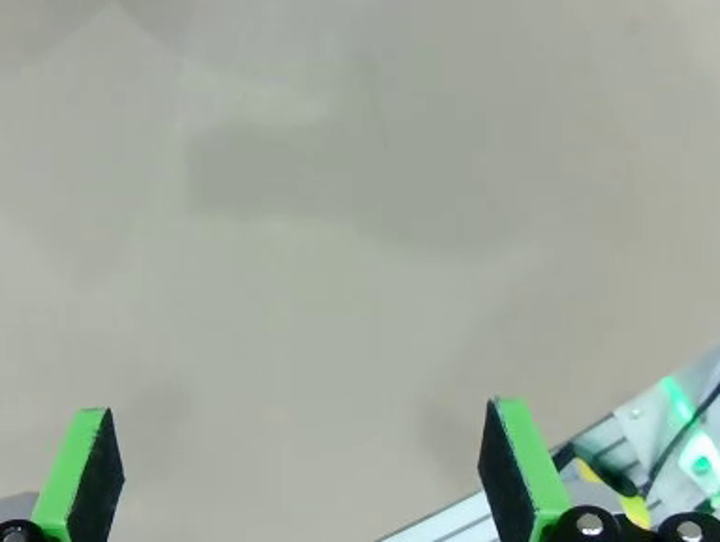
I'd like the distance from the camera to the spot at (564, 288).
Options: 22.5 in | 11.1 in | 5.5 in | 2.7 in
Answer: 11.1 in
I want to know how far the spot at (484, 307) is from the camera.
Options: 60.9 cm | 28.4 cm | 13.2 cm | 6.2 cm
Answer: 28.4 cm
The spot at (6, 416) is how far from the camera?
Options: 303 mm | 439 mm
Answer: 303 mm
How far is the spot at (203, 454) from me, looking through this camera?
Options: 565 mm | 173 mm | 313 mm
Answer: 313 mm
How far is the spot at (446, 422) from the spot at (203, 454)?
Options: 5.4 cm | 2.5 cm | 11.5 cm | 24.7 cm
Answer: 11.5 cm
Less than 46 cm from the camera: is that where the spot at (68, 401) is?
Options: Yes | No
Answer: Yes
